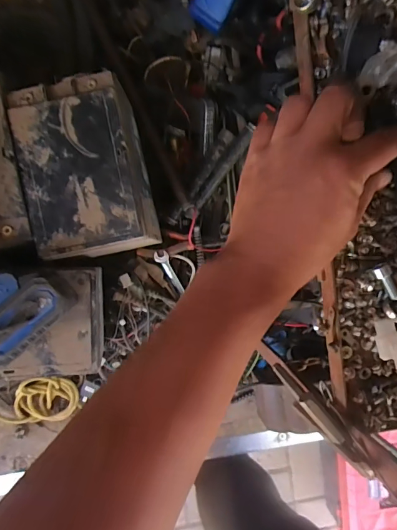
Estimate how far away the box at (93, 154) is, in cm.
52.7
